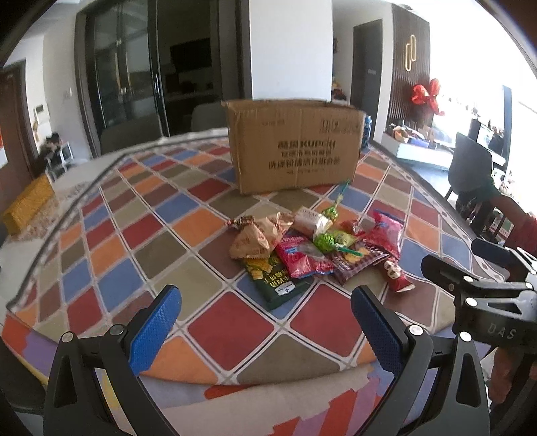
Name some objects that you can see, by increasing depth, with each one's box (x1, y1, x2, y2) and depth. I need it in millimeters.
- red candy wrapper: [377, 257, 415, 293]; 196 mm
- dark green snack packet: [243, 252, 314, 311]; 218 mm
- red candy wrapper: [276, 236, 334, 278]; 227 mm
- green lollipop: [313, 233, 363, 257]; 242 mm
- red candy wrapper: [362, 210, 403, 260]; 249 mm
- green lollipop: [321, 179, 350, 222]; 286 mm
- brown cardboard box: [223, 100, 365, 194]; 303 mm
- blue can: [361, 116, 372, 149]; 503 mm
- gray chair: [191, 101, 228, 131]; 734 mm
- gray chair: [100, 113, 163, 155]; 764 mm

